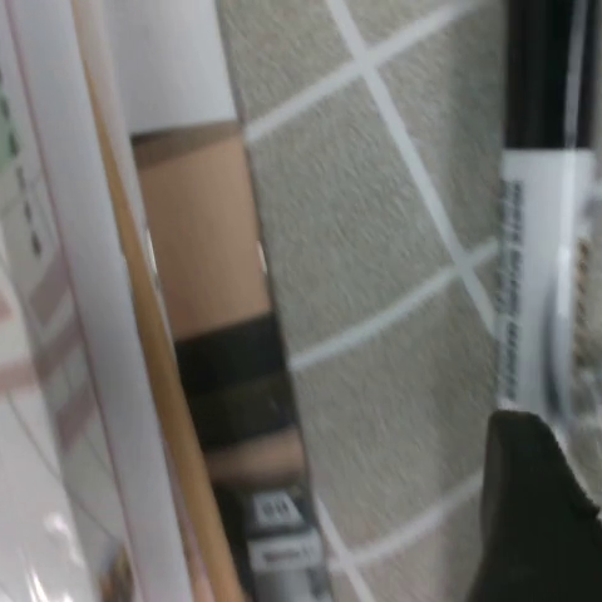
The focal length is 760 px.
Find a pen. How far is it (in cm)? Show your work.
Pixel: (548, 157)
Edges: (499, 204), (585, 208)
Apparent size = √((585 - 499)² + (208 - 204)²) = 86 px
Physical size ≈ 1.4 cm
Depth = focal length · physical size / apparent size = 760 · 1.4 / 86 = 12.4 cm
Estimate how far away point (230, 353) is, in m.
0.138
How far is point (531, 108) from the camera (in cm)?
12.3
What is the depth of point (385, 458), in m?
0.146
